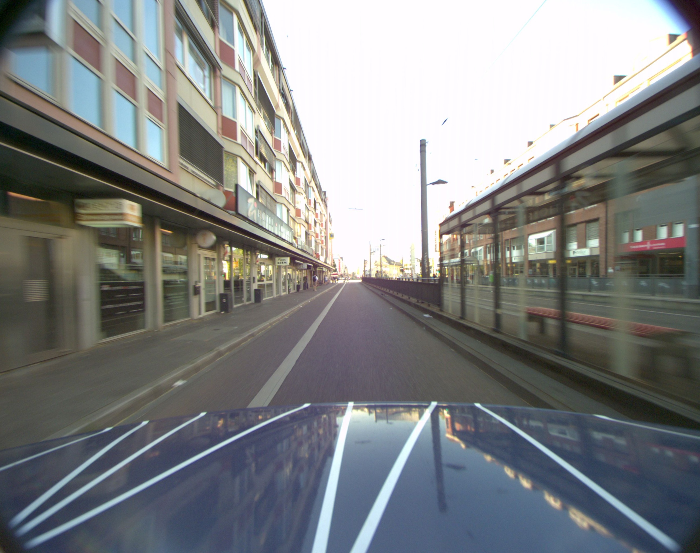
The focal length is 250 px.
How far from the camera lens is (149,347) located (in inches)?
214

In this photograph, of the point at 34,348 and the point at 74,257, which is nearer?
the point at 34,348

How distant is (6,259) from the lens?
12.0ft

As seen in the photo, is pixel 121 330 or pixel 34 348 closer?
pixel 34 348

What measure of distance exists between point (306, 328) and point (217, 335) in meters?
2.56

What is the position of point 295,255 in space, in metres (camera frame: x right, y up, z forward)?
(-4.23, 1.80, 18.56)

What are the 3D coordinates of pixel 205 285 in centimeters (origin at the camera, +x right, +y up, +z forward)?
(-527, -23, 888)

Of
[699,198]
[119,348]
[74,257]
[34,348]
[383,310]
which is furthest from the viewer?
[383,310]

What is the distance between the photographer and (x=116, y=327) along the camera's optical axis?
7834 mm

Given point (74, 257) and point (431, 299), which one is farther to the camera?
point (431, 299)

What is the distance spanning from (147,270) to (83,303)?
1628 millimetres

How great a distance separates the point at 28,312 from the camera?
3899 millimetres

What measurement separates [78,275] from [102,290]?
0.57 m

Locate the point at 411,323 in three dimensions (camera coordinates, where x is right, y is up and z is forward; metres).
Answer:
(1.94, -1.42, 7.86)

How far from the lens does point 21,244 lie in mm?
3810

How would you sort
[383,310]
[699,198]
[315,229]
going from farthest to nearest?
[315,229], [383,310], [699,198]

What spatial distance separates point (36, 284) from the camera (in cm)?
399

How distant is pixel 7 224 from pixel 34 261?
2.35ft

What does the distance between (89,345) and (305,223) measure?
21260mm

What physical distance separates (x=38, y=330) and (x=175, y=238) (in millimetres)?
4346

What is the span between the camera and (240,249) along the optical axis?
13.2 m

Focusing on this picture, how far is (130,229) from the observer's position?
4691 millimetres

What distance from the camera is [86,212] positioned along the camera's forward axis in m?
4.45
